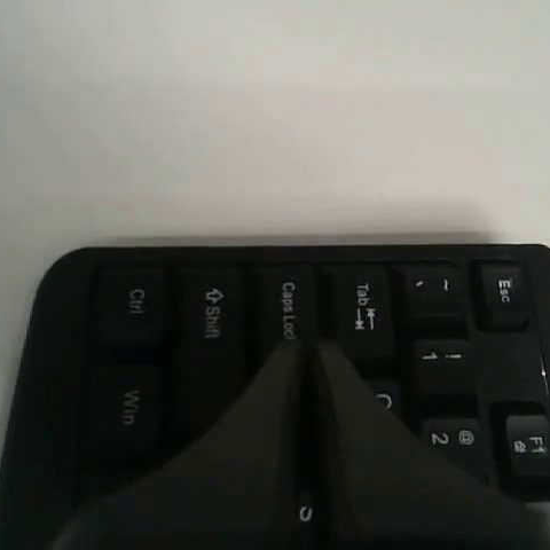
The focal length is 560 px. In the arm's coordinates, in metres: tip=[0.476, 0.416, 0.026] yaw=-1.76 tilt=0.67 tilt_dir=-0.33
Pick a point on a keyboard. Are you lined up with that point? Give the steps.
Keyboard: at (456, 332)
Spot straight below the gripper: (289, 413)
Gap right in the image ≈ 0.040 m
Gap up in the image ≈ 0.021 m
Image right, in the arm's axes = (cos(yaw), sin(yaw)) = (cos(-1.76), sin(-1.76)) = (-0.188, -0.982)
Image up, in the arm's axes = (-sin(yaw), cos(yaw)) = (0.982, -0.188)
Move = gap right * image right + gap up * image up = 0.040 * (-0.188, -0.982) + 0.021 * (0.982, -0.188) = (0.013, -0.043) m
New position = tip + move = (0.476, 0.416) + (0.013, -0.043) = (0.489, 0.373) m
Distance to move = sqrt(0.013^2 + (-0.043)^2) = 0.045 m
Lined up (within 0.02 m)? 0.045 >= 0.02, so no
